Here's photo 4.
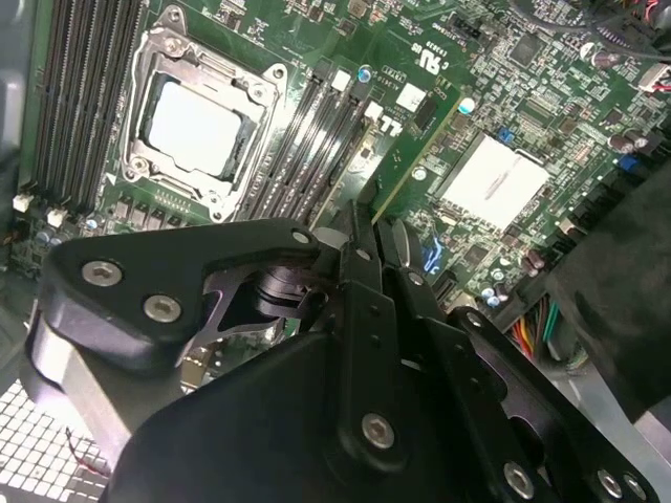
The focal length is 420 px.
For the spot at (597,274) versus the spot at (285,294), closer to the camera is the spot at (285,294).
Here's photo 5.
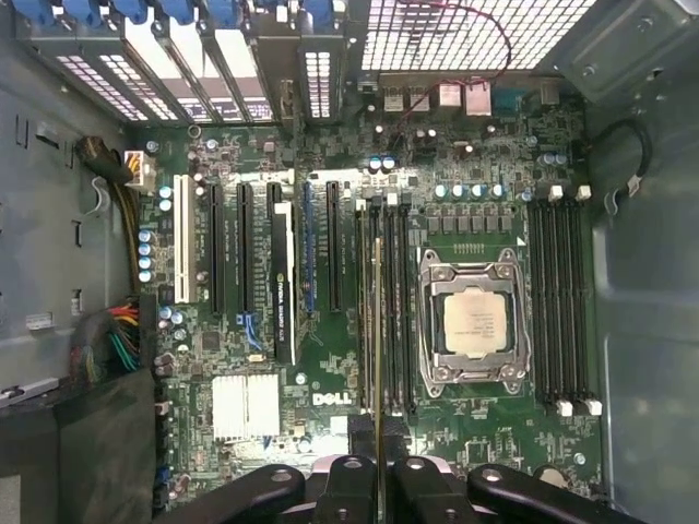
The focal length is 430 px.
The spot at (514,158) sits 31 cm from the camera.
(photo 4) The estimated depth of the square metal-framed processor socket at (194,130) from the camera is 22 cm.
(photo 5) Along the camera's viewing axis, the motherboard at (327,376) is 30 cm out.
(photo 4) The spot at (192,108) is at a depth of 22 cm.
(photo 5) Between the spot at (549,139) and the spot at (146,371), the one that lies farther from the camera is the spot at (549,139).
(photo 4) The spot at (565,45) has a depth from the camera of 20 cm.
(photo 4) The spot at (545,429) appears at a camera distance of 9 cm.
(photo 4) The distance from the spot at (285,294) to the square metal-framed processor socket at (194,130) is 15 cm.
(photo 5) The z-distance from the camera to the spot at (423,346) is 30 cm.
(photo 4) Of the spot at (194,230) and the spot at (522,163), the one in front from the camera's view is the spot at (194,230).
